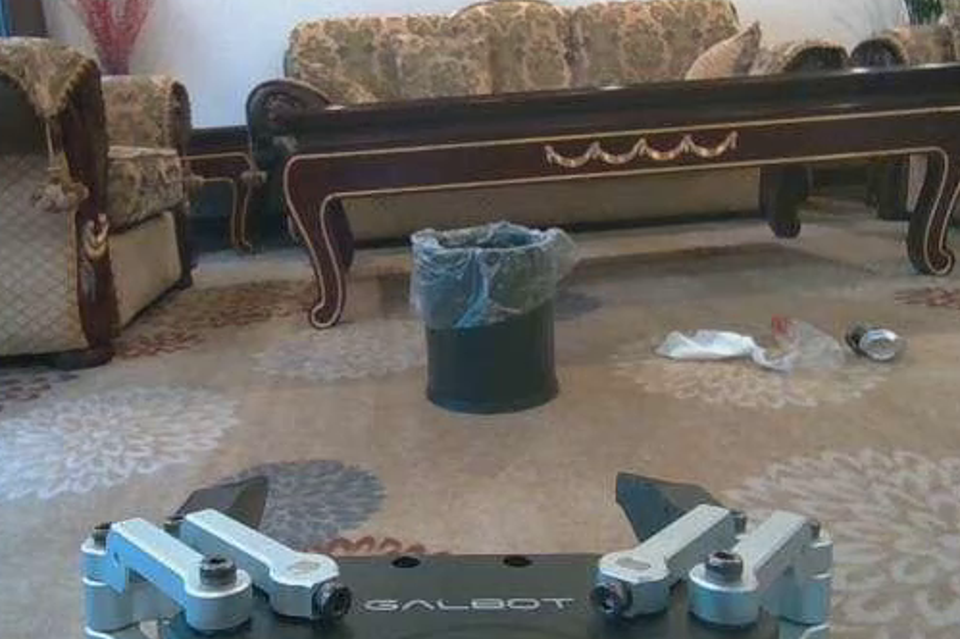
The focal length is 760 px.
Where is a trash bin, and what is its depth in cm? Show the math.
Location: (485, 281)
Edge pixels: (424, 317), (553, 317)
Size in the image = 553 - 424 = 129 px
Real size ≈ 20.7 cm
Distance = focal length · real size / size in the image = 760 · 20.7 / 129 = 122.0 cm
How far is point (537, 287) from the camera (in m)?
1.188
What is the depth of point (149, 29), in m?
3.610
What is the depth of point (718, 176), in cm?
283.5
